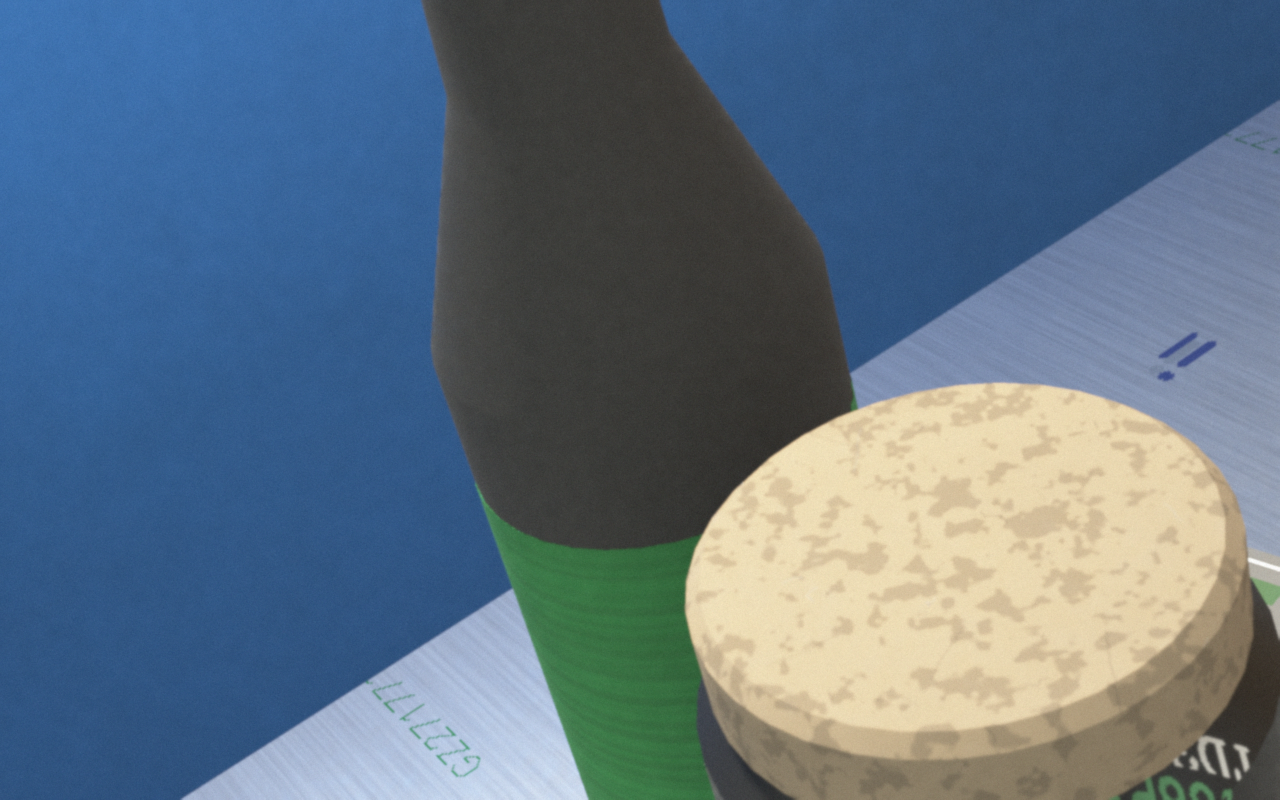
camera depth of pixel column 904, row 587 (cm) ... 23
pixel column 630, row 711 vs pixel column 1276, row 601 closest ... pixel column 630, row 711
estimated depth of pixel column 961, row 375 (cm) ... 51
pixel column 871, row 168 depth (cm) ... 70
pixel column 1182, row 751 distance from lens (cm) ... 22
pixel column 1057, row 580 depth value (cm) ... 23
distance from pixel column 871, row 168 to pixel column 1182, row 751 (cm) ... 49
measured distance pixel column 1276, row 601 to pixel column 961, row 375 (cm) ... 15
